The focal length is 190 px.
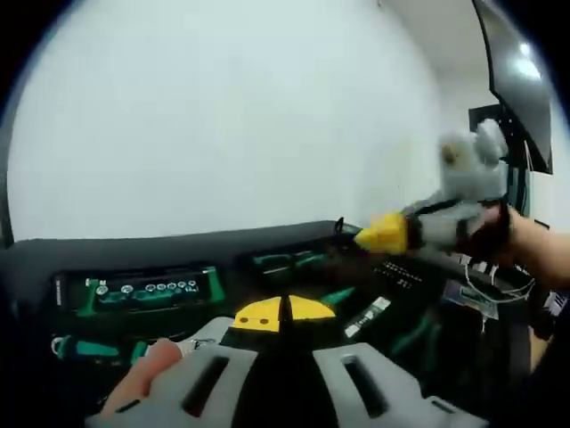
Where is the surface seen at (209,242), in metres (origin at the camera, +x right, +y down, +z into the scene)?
(-0.158, 0.059, 0.353)

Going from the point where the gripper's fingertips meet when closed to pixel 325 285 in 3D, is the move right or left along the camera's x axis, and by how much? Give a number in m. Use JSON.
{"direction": "right", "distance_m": 0.048}

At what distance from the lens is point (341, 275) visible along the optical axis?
24.1cm

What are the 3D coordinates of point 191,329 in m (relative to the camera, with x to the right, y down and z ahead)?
(-0.080, 0.096, 0.119)

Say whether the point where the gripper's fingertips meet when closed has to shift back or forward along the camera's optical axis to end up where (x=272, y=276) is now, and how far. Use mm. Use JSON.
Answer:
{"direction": "forward", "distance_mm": 105}

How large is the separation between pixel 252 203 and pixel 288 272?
288 millimetres

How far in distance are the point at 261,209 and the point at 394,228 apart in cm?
39.7

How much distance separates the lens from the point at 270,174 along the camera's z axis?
50.3 centimetres

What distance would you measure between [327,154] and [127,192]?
0.582 meters

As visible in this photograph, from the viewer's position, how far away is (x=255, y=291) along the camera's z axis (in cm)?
19.3

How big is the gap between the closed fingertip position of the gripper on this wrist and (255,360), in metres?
0.075

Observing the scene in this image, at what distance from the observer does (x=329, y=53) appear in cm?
49.3

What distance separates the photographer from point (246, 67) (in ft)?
1.249

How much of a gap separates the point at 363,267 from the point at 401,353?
167 mm

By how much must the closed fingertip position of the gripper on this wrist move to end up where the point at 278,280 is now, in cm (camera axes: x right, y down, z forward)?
(-1.0, 3.2, 9.8)

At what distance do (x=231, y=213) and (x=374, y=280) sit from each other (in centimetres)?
37.1

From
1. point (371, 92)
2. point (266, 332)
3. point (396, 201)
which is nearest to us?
point (266, 332)

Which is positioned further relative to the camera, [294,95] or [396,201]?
[396,201]

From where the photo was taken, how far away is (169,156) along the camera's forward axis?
0.352 metres

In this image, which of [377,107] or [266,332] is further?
[377,107]

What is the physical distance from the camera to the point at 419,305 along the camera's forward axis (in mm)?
166

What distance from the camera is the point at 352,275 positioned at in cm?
24.5

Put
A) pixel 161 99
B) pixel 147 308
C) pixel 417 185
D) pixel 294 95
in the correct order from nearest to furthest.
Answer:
pixel 147 308
pixel 161 99
pixel 294 95
pixel 417 185

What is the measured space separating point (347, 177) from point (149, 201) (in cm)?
63.0

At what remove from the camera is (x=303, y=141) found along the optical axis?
530 mm

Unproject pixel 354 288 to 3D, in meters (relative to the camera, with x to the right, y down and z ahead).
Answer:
(0.081, 0.093, 0.211)
